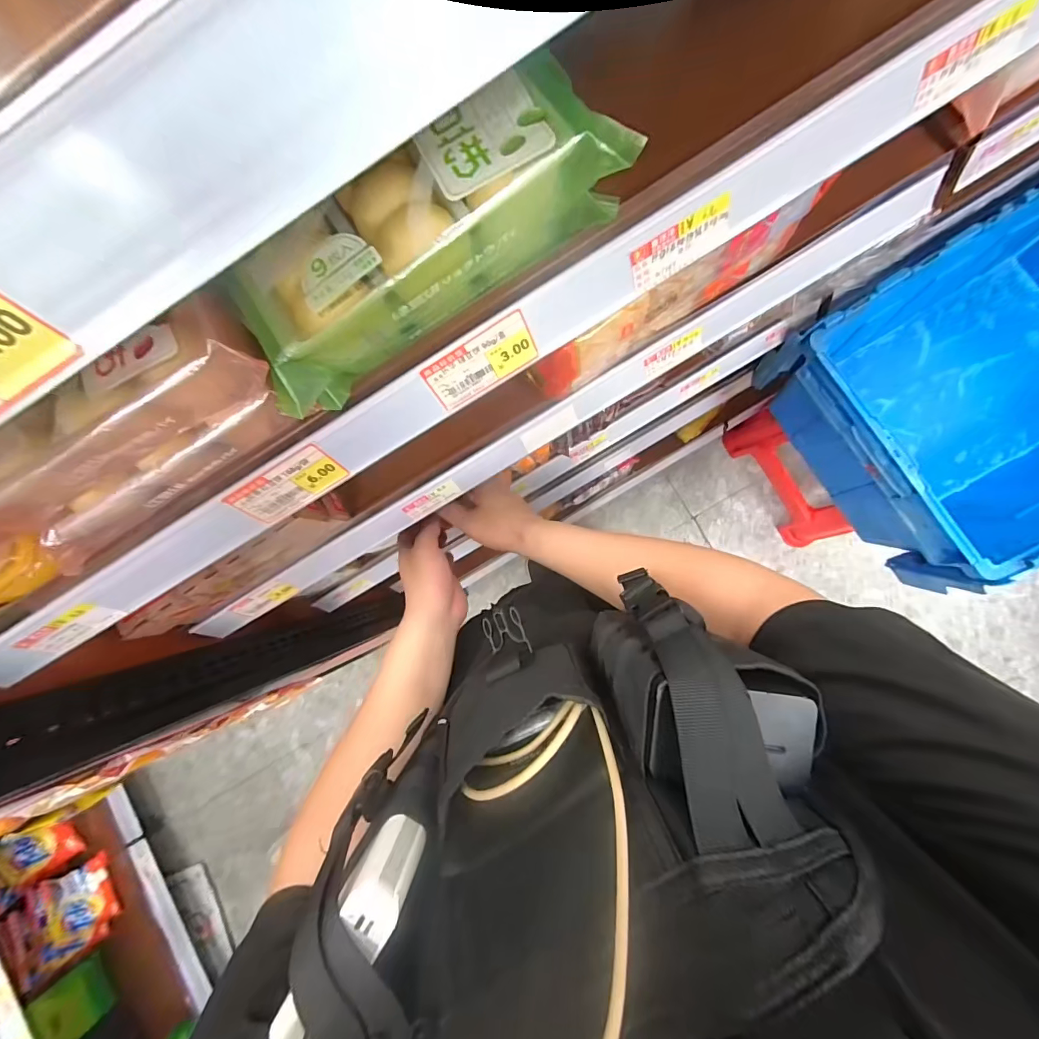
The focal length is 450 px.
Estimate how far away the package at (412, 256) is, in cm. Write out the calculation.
Edges: (277, 396), (647, 137)
True size ≈ 21.0 cm
Size in pixels = sqrt((647 - 277)^2 + (396 - 137)^2) = 452 px
Distance from the camera = focal length * true size / size in pixels = 450 * 21.0 / 452 = 20.9 cm
